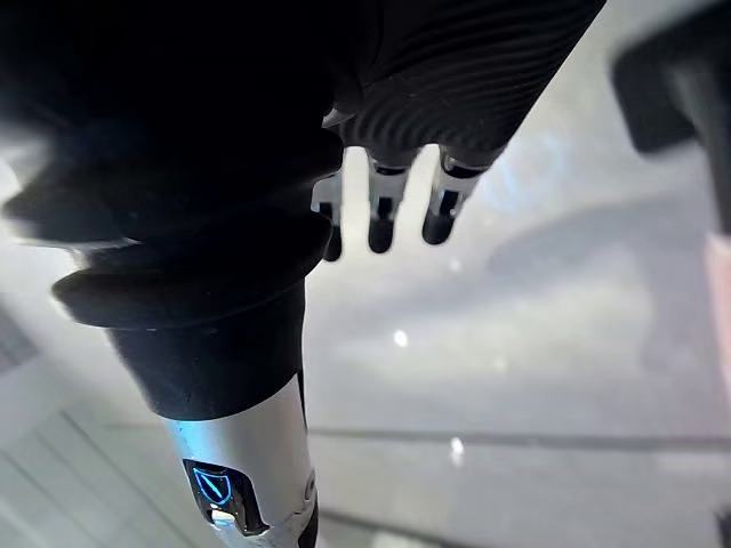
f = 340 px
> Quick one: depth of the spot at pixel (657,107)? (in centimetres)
18.1 centimetres.
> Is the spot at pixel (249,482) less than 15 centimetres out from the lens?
Yes.
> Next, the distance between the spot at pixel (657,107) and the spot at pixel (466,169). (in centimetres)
13.5 centimetres.
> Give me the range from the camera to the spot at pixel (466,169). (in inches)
5.3 inches.
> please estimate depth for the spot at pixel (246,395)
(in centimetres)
7.4 centimetres.
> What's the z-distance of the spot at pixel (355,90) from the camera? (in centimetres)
6.3 centimetres.
